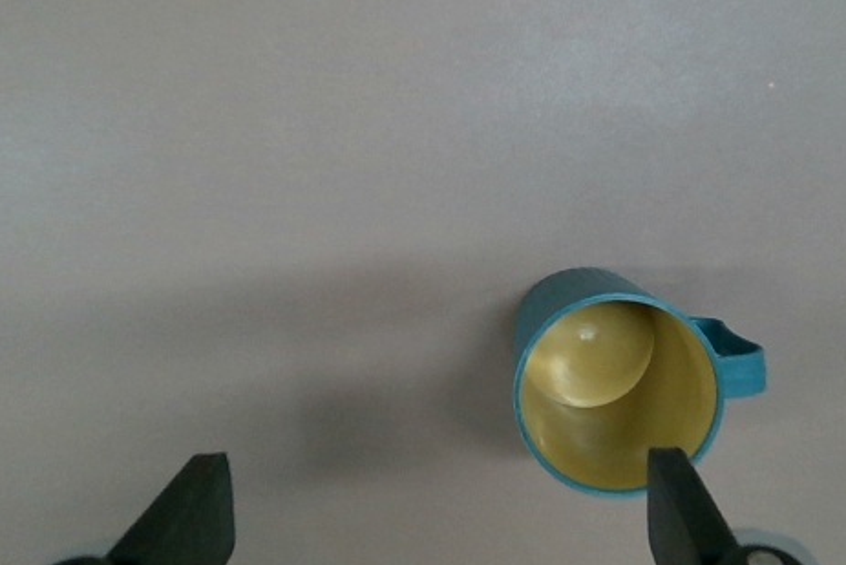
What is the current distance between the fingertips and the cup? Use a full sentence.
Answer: The Euclidean distance from the gripper fingertips to the cup is 21.7 centimetres.
